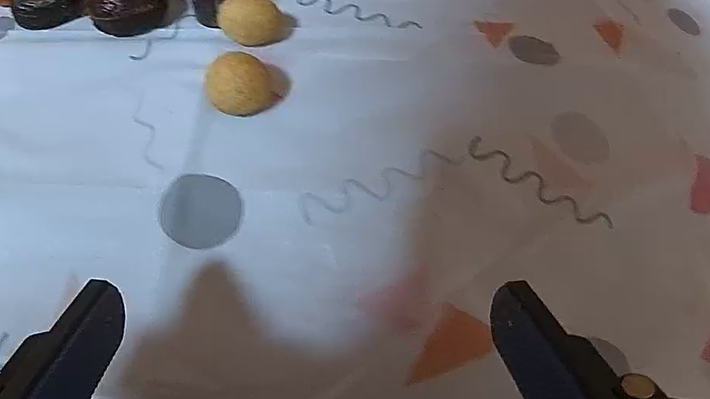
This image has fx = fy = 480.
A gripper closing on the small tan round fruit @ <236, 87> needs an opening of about 26 mm.
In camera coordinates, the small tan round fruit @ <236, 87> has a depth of 184 mm.
